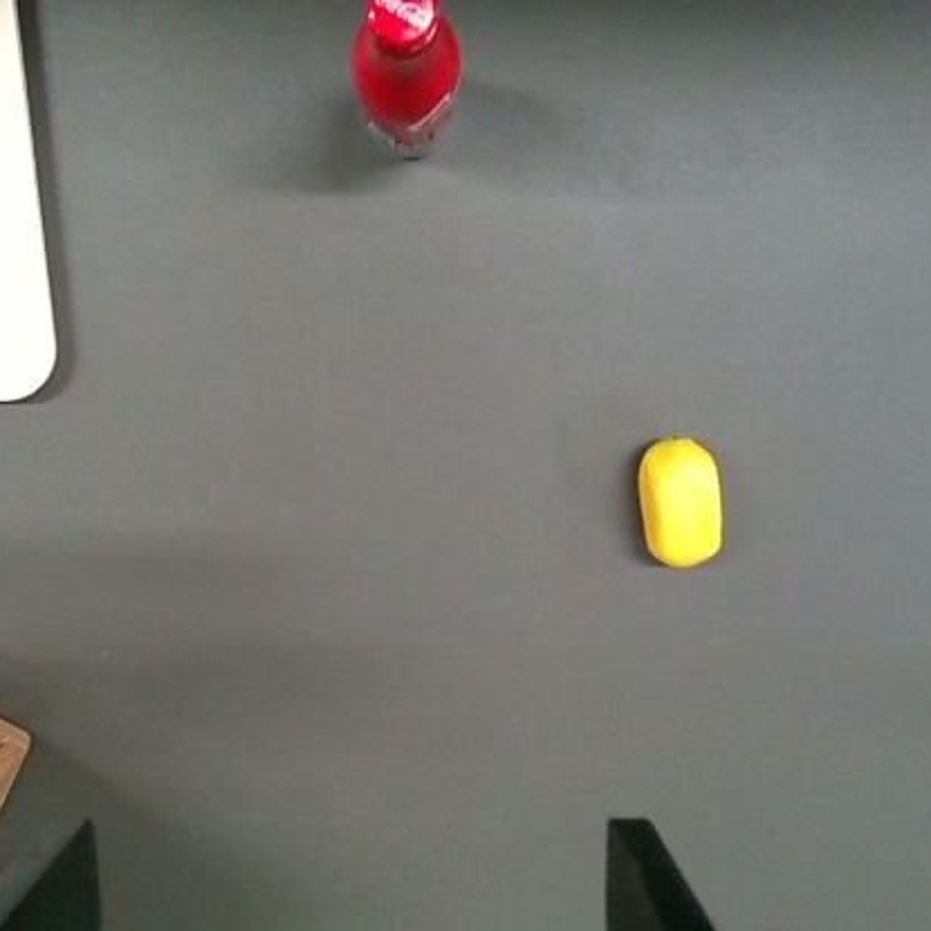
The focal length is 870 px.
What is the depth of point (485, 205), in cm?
51.9
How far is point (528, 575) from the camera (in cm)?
58.1
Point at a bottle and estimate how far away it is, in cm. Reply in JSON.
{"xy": [409, 50], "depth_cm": 34.0}
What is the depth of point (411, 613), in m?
0.59
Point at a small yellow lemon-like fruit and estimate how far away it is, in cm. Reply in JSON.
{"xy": [683, 510], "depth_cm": 52.3}
